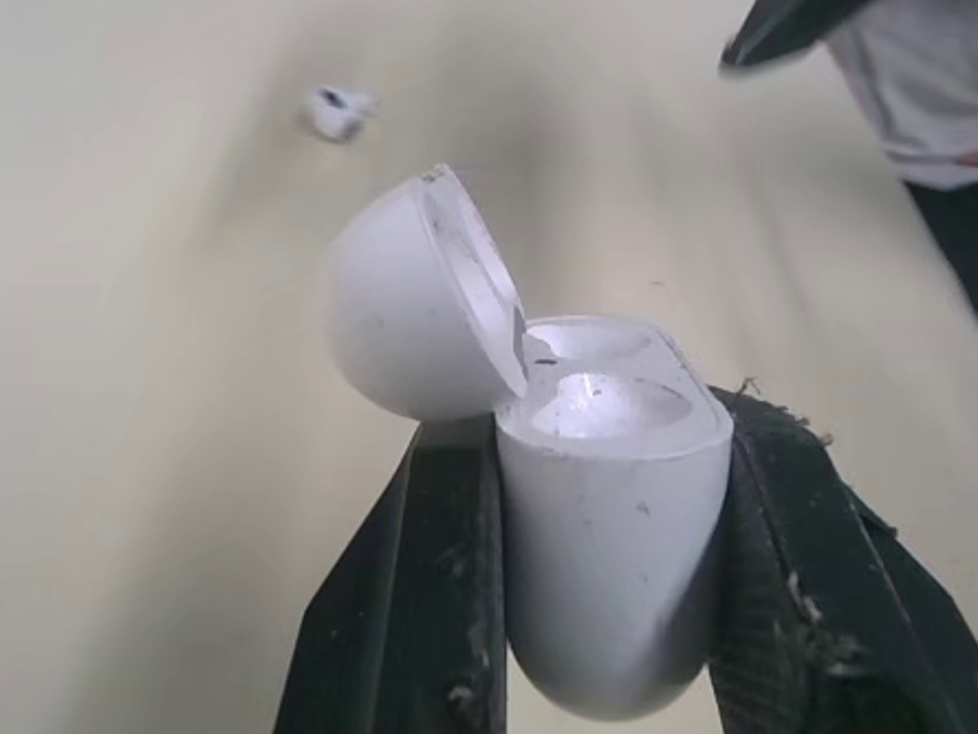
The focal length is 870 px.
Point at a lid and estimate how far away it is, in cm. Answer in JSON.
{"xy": [424, 298], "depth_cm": 7.5}
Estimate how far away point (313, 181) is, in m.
0.273
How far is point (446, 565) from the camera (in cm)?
6.4
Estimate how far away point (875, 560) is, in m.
0.064
